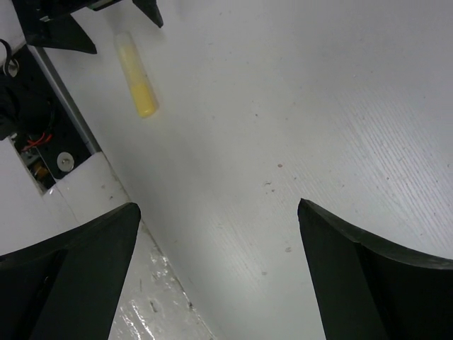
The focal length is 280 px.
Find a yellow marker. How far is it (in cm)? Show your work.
Pixel: (128, 53)
Edge pixels: (126, 77), (144, 71)
Size in the image = √((144 − 126)² + (77 − 71)²) = 19 px
Actual size ≈ 2.6 cm
Distance from the camera = focal length × actual size / size in the image = 280 × 2.6 / 19 = 38.3 cm
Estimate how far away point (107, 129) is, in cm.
40.3
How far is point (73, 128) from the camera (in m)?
0.411
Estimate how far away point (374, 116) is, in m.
0.324
